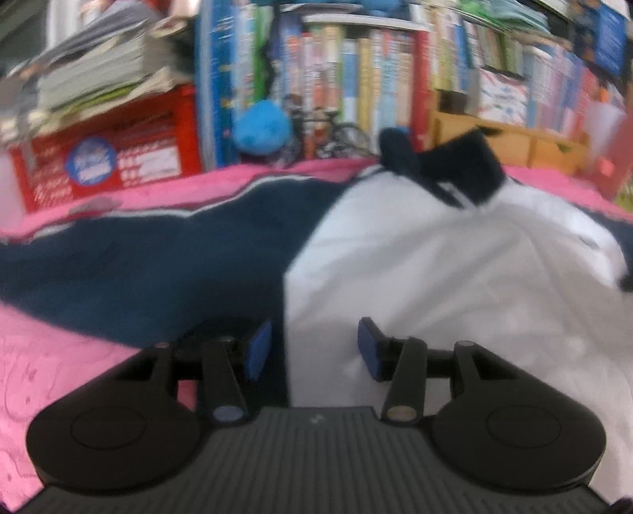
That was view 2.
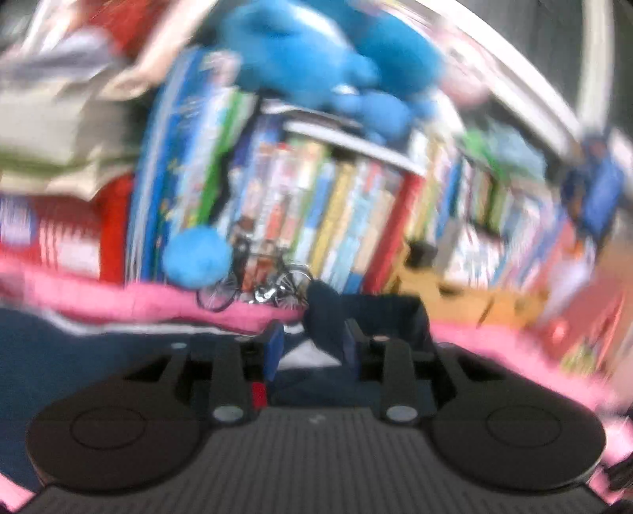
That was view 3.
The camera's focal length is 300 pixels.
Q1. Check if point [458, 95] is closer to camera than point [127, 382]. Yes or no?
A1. No

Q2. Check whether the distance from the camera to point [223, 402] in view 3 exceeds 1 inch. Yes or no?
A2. Yes

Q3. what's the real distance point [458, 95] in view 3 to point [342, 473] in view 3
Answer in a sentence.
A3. It's about 19.5 inches.

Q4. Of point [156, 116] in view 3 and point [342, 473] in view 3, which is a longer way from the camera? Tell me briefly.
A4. Looks like point [156, 116] in view 3.

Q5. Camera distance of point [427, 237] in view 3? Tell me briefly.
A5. Depth: 14.8 inches.

